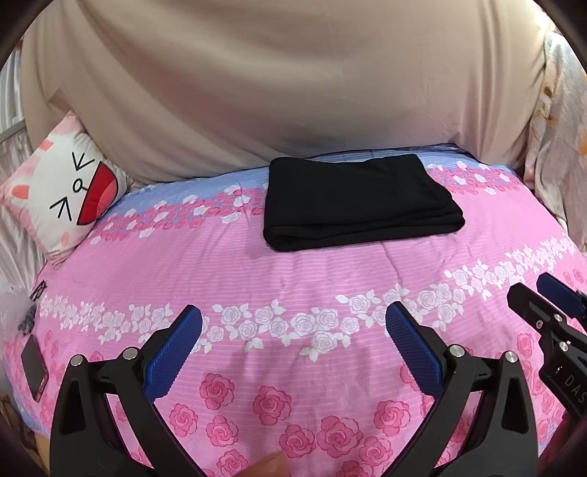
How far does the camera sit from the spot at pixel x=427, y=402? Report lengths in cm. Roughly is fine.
Approximately 14cm.
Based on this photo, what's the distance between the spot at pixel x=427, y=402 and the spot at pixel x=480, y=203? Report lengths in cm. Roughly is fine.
~40cm
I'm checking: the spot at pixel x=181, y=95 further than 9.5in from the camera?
Yes
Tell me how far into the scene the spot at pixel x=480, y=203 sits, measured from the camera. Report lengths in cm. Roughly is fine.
The spot at pixel x=480, y=203 sits about 34cm away.
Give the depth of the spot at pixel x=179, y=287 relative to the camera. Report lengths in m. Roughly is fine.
0.29m.
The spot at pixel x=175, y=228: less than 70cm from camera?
Yes
